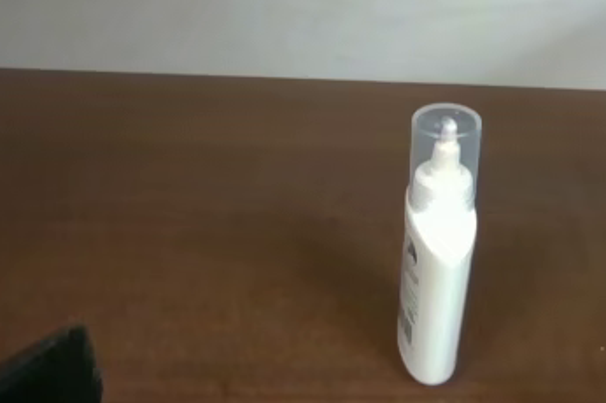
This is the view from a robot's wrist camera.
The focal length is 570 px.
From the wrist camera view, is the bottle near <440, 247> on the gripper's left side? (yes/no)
no
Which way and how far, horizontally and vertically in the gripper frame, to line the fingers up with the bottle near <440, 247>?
right: 0.027 m, down: 0.070 m
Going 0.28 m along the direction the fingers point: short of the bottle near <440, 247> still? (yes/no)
no
